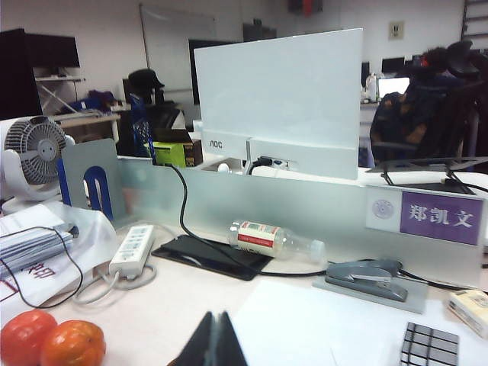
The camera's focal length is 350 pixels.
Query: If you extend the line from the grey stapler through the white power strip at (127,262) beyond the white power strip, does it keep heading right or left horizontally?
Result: left
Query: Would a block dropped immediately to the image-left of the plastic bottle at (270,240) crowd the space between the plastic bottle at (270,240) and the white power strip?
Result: yes
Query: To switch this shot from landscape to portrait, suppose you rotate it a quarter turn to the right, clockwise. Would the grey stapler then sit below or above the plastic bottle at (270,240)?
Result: below
